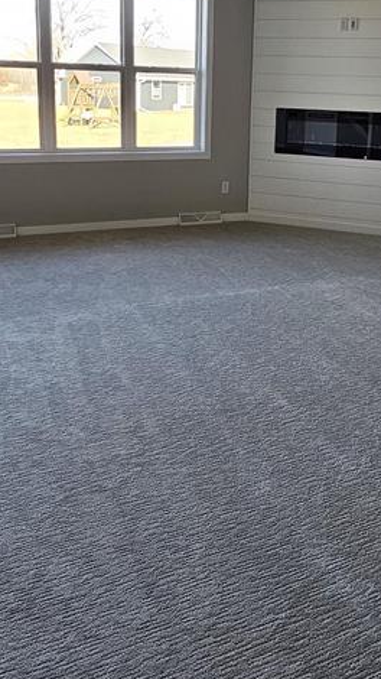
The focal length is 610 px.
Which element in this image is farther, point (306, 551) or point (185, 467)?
point (185, 467)

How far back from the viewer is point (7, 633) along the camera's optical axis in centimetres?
186

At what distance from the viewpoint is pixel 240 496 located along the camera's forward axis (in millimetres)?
2321

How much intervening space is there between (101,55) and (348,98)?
2.35 meters

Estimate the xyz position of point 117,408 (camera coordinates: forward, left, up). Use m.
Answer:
(2.87, 0.31, -0.27)

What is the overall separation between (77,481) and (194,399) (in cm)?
70

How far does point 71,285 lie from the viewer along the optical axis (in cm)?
434

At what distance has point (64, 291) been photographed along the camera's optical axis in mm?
4234

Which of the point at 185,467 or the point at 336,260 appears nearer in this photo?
the point at 185,467

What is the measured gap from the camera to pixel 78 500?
233 cm

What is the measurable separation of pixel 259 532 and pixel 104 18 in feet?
15.3

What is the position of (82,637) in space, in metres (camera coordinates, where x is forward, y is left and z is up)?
(1.84, 0.27, -0.75)

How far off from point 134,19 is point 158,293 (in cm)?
279

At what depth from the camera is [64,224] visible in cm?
570

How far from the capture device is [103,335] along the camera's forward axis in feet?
11.7

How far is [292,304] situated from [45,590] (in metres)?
2.48

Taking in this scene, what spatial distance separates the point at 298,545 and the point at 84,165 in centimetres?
430

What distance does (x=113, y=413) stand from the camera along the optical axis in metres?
2.82

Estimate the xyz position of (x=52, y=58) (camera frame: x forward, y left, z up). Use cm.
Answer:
(510, 122, 246)

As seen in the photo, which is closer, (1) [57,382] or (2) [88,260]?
(1) [57,382]

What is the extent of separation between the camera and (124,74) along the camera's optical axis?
534 centimetres

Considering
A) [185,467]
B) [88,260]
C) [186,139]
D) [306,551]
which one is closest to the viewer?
[306,551]

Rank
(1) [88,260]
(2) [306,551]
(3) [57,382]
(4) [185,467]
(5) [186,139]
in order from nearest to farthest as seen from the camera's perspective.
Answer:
(2) [306,551] → (4) [185,467] → (3) [57,382] → (1) [88,260] → (5) [186,139]
